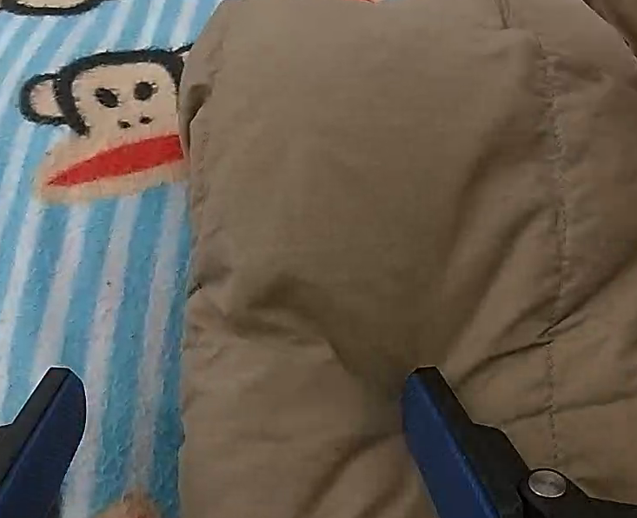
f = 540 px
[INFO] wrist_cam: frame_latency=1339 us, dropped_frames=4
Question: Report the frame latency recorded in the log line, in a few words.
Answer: 1339 us

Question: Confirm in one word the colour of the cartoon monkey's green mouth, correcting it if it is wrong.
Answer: Red

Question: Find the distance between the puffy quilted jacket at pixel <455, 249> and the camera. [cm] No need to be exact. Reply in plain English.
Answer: 13 cm or so.

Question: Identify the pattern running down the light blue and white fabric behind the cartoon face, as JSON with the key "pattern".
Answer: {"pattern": "stripes"}

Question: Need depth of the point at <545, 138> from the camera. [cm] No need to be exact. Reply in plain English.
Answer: Approximately 14 cm.

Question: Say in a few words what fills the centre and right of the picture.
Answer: Brown padded fabric, like a jacket

